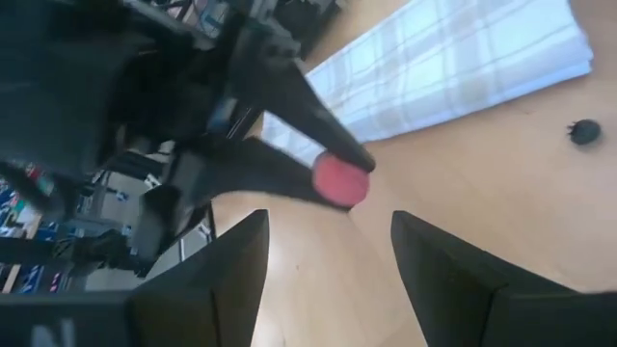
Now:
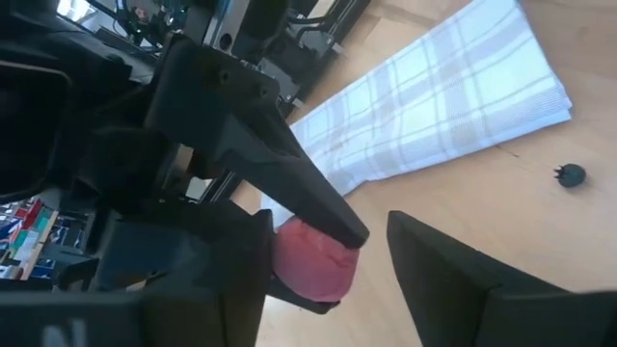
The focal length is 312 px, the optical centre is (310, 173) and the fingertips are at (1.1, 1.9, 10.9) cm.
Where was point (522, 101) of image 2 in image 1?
[537, 54]
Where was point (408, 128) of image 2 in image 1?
[413, 85]
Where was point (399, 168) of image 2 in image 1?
[402, 127]
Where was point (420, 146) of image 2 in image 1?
[426, 104]
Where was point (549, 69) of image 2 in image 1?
[570, 19]
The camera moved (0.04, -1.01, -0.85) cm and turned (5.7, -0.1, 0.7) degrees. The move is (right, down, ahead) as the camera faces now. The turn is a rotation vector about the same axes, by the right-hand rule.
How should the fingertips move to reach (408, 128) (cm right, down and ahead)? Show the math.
Match in image 1: (413, 85)
Lens distortion: small
With the camera's turn undone = (413, 85) rotated by (-5.7, 0.1, -0.7) degrees = (410, 116)
Parallax in y = 116 − 128 = -12 px
Pixels from centre = 116 − 173 = -57 px
Depth = (focal length × move down − pixels from centre × move ahead) ÷ parallax = (312 × (-1.01) − (-57) × (-0.85)) ÷ (-12) = (-315.12 − 48.45) ÷ (-12) = -363.57 ÷ (-12) = 30.3 cm
Right of the camera = (x − centre x) × depth ÷ focal length = (408 − 310) × 30.3 ÷ 312 = 9.5 cm
Down from the camera = (y − centre y) × depth ÷ focal length = (128 − 173) × 30.3 ÷ 312 = -4.4 cm
Offset = (right, down, depth) − fingertips = (9.5, -4.4, 30.3) − (1.1, 1.9, 10.9) = (8.4, -6.3, 19.4) cm
Is that point where the fingertips would close? no
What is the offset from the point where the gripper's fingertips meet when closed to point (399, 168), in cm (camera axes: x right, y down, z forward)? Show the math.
Match in image 1: (402, 127)
Lens distortion: small
With the camera's turn undone = (402, 127) rotated by (-5.7, 0.1, -0.7) degrees = (401, 157)
Parallax in y = 157 − 168 = -11 px
Pixels from centre = 157 − 173 = -16 px
Depth = (focal length × move down − pixels from centre × move ahead) ÷ parallax = (312 × (-1.01) − (-16) × (-0.85)) ÷ (-11) = (-315.12 − 13.6) ÷ (-11) = -328.72 ÷ (-11) = 29.9 cm
Right of the camera = (x − centre x) × depth ÷ focal length = (399 − 310) × 29.9 ÷ 312 = 8.5 cm
Down from the camera = (y − centre y) × depth ÷ focal length = (168 − 173) × 29.9 ÷ 312 = -0.5 cm
Offset = (right, down, depth) − fingertips = (8.5, -0.5, 29.9) − (1.1, 1.9, 10.9) = (7.4, -2.4, 19.0) cm
Is that point where the fingertips would close? no
